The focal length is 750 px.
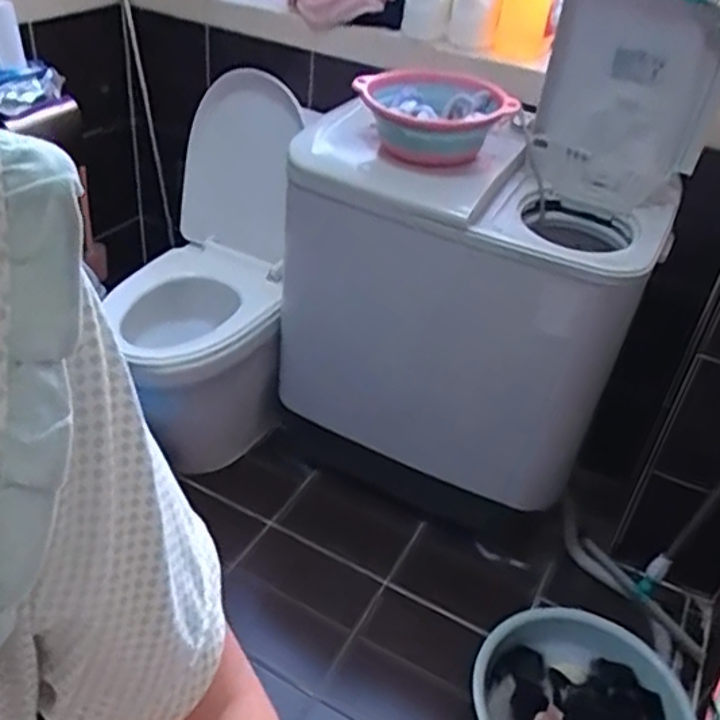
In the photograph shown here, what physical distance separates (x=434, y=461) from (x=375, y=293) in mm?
556

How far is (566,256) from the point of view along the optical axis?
4.445 feet

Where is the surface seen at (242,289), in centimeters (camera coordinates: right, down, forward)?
(-29.0, -17.4, 185.2)

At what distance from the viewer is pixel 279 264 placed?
1.843m

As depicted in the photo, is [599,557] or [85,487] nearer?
[85,487]

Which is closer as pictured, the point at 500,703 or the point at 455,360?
the point at 500,703

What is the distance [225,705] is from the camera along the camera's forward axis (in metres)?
0.315

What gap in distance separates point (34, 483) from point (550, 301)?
1296 mm

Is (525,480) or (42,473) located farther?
(525,480)

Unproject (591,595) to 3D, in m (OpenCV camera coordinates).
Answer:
(0.561, 0.571, 1.825)

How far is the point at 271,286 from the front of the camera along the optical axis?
183.1 centimetres

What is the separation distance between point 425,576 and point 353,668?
29.2cm

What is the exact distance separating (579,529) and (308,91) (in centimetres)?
124.9

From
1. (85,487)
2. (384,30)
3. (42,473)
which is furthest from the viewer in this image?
(384,30)

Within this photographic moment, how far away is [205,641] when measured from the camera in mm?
305

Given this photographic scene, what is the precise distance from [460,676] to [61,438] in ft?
4.898

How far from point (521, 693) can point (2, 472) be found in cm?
143.3

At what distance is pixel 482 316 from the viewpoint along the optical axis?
1588 mm

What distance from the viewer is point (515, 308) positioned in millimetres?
1485

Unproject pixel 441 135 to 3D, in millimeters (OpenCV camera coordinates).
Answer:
(149, -410, 1374)

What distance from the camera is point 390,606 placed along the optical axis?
65.88 inches

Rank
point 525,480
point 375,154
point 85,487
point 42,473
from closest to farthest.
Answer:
point 42,473, point 85,487, point 375,154, point 525,480

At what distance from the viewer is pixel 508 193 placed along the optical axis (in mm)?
1489
